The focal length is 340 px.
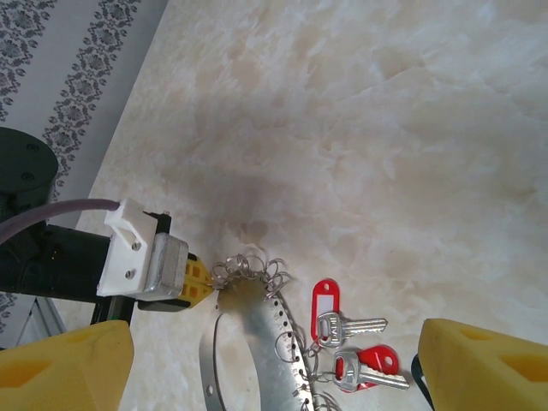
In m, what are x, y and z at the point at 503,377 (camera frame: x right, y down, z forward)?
(0.042, 0.031, 0.062)

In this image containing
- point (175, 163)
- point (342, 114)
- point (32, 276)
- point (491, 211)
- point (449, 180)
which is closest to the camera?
point (491, 211)

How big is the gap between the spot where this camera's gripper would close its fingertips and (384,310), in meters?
0.16

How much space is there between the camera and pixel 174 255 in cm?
24.2

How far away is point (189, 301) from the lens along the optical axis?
1.017 feet

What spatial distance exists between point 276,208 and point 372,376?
0.539ft

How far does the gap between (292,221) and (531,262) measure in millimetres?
176

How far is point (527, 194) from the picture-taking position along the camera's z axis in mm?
192

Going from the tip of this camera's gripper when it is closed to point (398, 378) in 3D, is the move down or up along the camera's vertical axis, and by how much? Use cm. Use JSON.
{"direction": "down", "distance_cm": 7.1}

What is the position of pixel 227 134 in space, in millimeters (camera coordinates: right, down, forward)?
(-58, -92, 418)

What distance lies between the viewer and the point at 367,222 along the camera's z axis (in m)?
0.26

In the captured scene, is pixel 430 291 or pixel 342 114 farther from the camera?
pixel 342 114

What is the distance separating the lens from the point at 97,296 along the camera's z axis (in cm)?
27.1

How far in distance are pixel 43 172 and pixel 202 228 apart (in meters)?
0.20

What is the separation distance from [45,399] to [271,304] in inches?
9.49

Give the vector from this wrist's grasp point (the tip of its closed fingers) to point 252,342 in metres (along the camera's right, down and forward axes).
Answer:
(-0.020, 0.082, 0.203)

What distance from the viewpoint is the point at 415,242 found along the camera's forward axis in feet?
0.75

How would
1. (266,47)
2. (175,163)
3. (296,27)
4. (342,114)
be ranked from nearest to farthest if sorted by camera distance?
1. (342,114)
2. (296,27)
3. (266,47)
4. (175,163)

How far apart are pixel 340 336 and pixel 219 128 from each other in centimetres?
30.0

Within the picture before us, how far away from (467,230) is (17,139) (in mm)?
294

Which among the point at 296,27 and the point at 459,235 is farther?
the point at 296,27

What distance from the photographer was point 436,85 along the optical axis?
9.85 inches

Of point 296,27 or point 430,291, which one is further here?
point 296,27

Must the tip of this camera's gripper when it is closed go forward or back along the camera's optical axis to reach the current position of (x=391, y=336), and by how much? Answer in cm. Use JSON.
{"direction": "forward", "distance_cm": 12.7}

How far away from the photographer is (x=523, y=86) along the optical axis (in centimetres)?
21.0

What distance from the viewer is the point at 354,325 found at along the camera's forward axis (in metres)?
0.24

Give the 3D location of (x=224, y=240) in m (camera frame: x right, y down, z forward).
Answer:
(-0.053, 0.033, 0.361)
